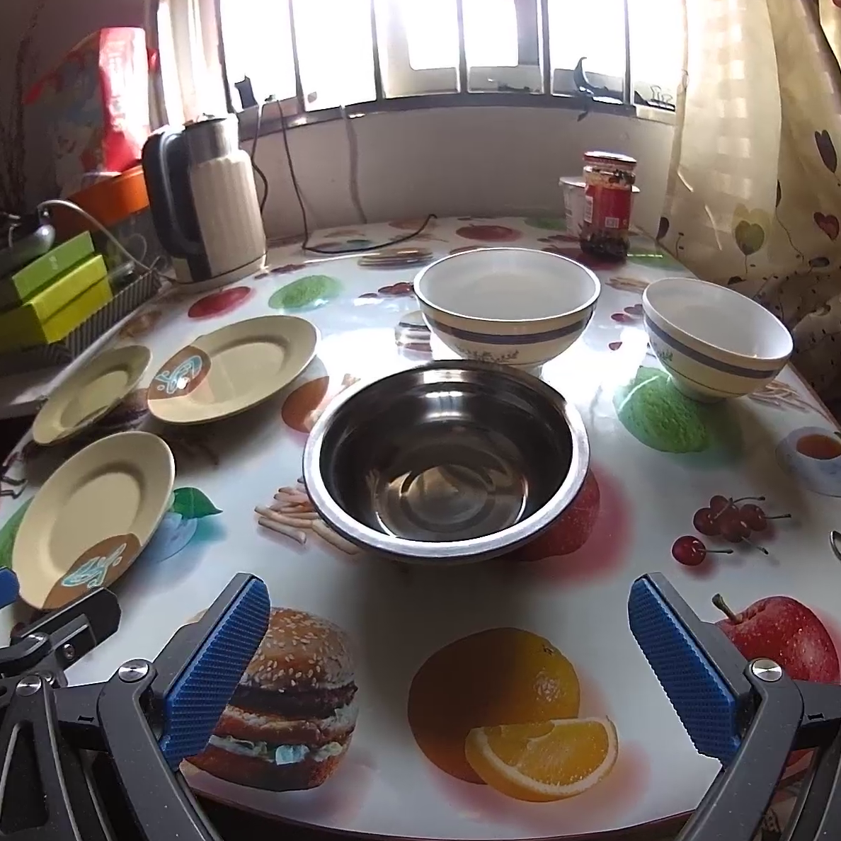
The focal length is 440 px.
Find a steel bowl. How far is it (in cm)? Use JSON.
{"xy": [446, 457], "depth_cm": 23.6}
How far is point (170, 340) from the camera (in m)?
0.397
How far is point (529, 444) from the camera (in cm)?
22.2
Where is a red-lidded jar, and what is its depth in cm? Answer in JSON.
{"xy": [607, 204], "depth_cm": 43.6}
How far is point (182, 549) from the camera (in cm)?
20.4
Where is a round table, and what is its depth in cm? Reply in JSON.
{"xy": [587, 783], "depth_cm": 11.7}
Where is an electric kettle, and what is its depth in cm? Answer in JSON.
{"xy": [206, 196], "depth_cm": 42.7}
